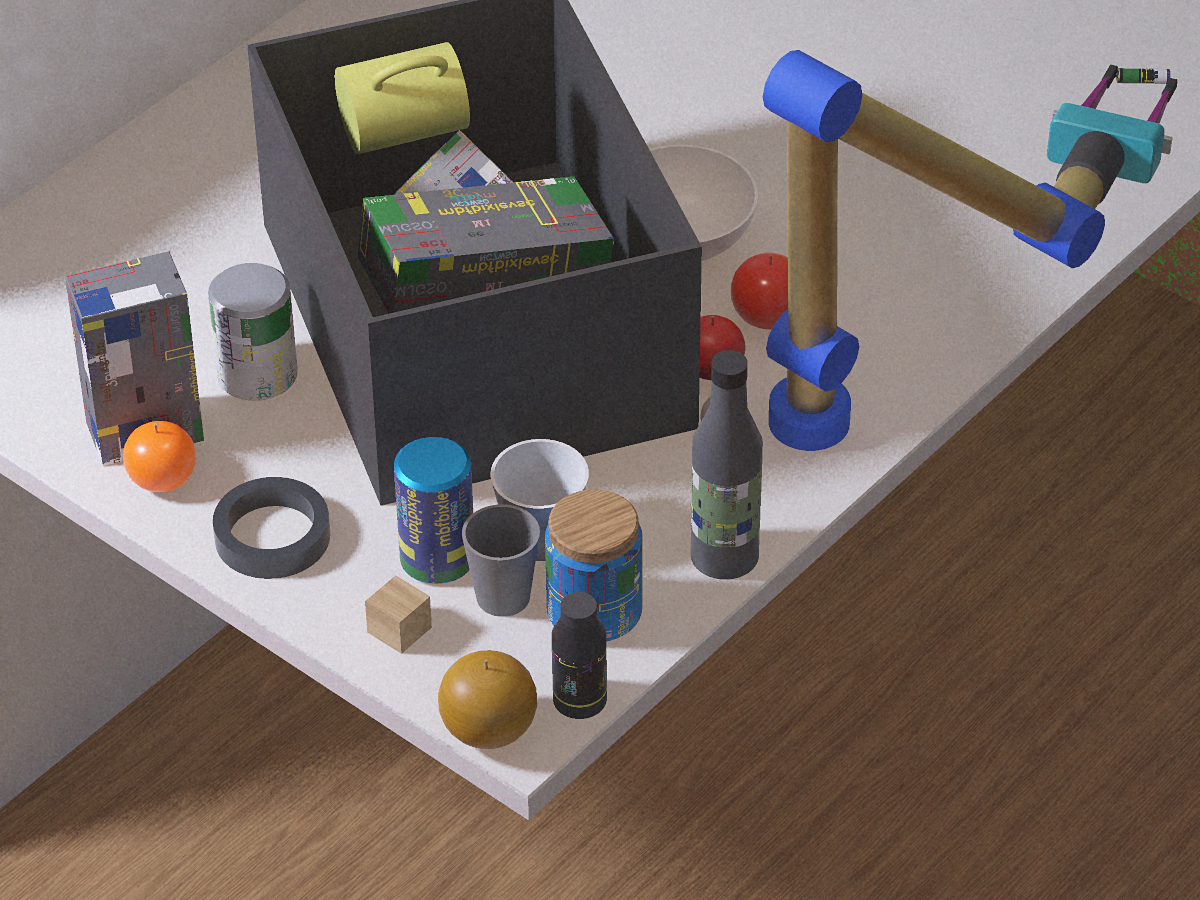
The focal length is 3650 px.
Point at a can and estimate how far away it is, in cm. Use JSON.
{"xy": [253, 331], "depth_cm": 327.2}
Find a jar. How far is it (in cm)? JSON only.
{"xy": [596, 557], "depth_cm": 304.5}
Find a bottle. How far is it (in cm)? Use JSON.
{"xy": [726, 476], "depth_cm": 308.5}
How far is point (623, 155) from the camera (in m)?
3.315
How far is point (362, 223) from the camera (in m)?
3.254
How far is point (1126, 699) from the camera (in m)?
4.111
